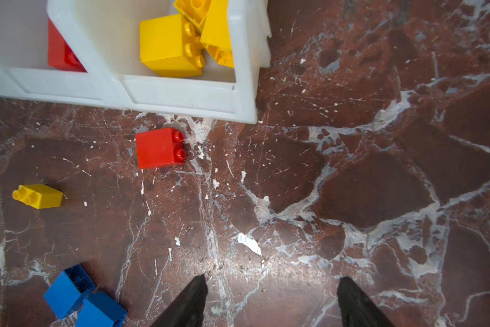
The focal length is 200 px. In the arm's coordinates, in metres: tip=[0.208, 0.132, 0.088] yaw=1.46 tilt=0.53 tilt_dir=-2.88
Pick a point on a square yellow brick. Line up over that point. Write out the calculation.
Square yellow brick: at (170, 40)
Spot straight below the gripper: (286, 235)
Offset right in the image ≈ -0.088 m
Offset up in the image ≈ 0.152 m
Image right, in the arm's axes = (cos(yaw), sin(yaw)) = (cos(1.46), sin(1.46)) = (0.111, 0.994)
Image up, in the arm's axes = (-sin(yaw), cos(yaw)) = (-0.994, 0.111)
Move = offset right · image right + offset up · image up = -0.088 · (0.111, 0.994) + 0.152 · (-0.994, 0.111) = (-0.161, -0.071) m
Goal = tip + move = (0.208, 0.132) + (-0.161, -0.071) = (0.047, 0.061) m
Length of the move = √((-0.161)² + (-0.071)²) = 0.176 m
Lined up already (within 0.02 m)? 0.176 ≥ 0.02, so no
